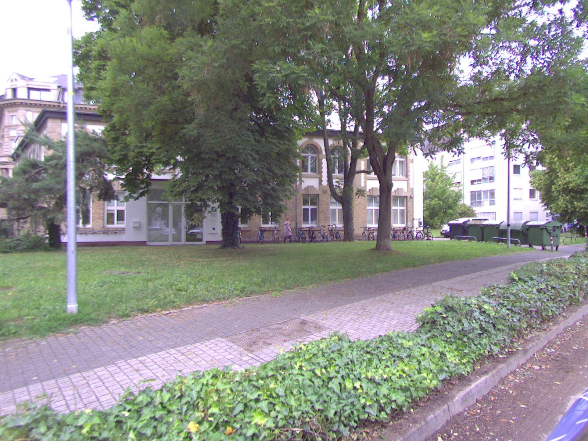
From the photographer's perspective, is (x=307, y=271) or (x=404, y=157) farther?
(x=404, y=157)

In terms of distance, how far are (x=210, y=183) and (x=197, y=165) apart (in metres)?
0.82

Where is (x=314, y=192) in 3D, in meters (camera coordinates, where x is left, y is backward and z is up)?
(-1.44, -25.84, 1.89)

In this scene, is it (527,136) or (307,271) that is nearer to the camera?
(307,271)

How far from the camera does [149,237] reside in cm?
2322

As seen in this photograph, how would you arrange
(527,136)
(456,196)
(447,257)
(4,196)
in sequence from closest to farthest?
(527,136) → (447,257) → (4,196) → (456,196)

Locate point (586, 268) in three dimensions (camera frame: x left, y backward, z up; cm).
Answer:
(-504, -622, -79)

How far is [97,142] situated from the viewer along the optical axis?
16254mm

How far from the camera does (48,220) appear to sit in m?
17.0

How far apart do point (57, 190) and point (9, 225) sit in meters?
4.01

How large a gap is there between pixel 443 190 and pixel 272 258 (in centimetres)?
3549

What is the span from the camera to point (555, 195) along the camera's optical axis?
1332 inches

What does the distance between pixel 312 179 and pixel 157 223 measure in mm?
10744

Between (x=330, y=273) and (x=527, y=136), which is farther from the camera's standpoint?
(x=527, y=136)

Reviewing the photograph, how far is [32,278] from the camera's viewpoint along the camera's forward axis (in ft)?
28.3

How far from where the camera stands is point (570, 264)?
20.8 feet

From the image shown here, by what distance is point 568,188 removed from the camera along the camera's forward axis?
31814 mm

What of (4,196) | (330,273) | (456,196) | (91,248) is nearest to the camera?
(330,273)

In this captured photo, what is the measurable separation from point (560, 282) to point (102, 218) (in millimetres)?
23425

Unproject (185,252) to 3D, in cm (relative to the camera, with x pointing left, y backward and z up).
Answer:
(459, -1545, -129)

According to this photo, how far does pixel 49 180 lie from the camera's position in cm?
1461

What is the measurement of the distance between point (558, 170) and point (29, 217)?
3988cm

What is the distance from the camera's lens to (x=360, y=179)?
26610mm
